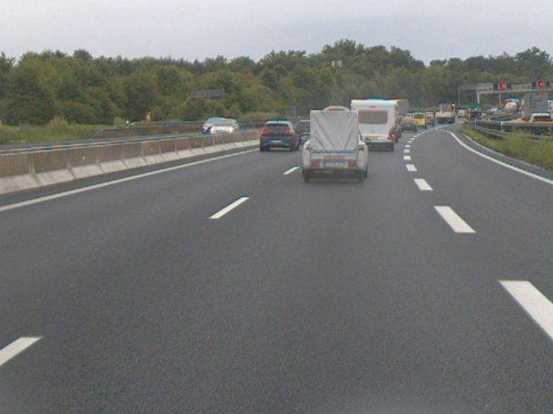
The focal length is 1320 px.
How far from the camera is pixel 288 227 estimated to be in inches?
768

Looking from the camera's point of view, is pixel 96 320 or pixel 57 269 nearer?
pixel 96 320

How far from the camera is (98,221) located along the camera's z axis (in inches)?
816

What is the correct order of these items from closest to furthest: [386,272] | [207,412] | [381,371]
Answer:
[207,412]
[381,371]
[386,272]

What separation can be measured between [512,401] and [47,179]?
24.3 meters

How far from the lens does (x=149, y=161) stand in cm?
4418

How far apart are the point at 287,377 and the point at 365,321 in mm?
2347

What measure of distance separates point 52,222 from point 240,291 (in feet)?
29.1

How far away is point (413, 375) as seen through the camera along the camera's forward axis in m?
8.26

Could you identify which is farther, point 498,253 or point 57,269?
point 498,253

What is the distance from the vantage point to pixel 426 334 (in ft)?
32.2

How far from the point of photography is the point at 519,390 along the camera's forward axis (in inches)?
302

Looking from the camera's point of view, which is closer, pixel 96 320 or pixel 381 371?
pixel 381 371

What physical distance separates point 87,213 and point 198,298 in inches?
453

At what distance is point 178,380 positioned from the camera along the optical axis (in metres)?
8.11

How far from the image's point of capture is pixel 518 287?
496 inches

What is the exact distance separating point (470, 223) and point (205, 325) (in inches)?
418

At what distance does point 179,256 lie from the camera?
15482 mm

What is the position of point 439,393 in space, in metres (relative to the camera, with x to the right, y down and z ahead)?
(0.94, 1.03, 7.65)

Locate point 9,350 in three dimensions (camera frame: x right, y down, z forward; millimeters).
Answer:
(-1780, 912, 9092)

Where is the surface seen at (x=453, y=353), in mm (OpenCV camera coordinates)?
(1200, 953, 8996)

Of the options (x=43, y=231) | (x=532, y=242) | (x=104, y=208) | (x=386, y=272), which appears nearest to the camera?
(x=386, y=272)

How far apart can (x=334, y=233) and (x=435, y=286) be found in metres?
6.29
